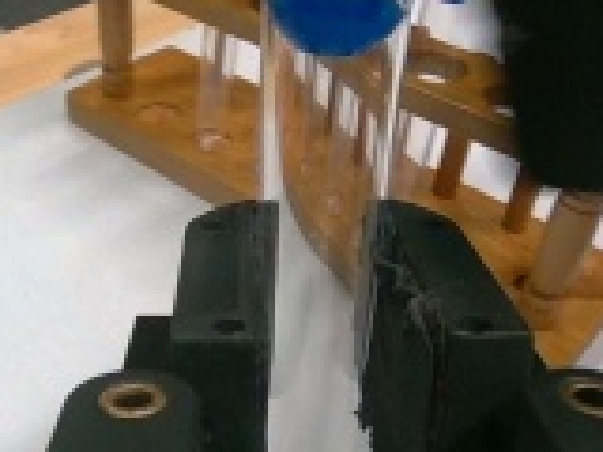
[request] How far is the wooden rack near (570, 246) from me, looking through this camera?
[reply] ~25.4 centimetres.
[request] How far is the surface at (514, 239) from me, looking through this camera?
[reply] ~30.9 centimetres.
[request] How far is the surface at (103, 337) from me, looking through this camera?
[reply] ~27.3 centimetres.
[request] How far is the surface at (212, 416) from me, looking through this camera?
[reply] ~7.8 centimetres.
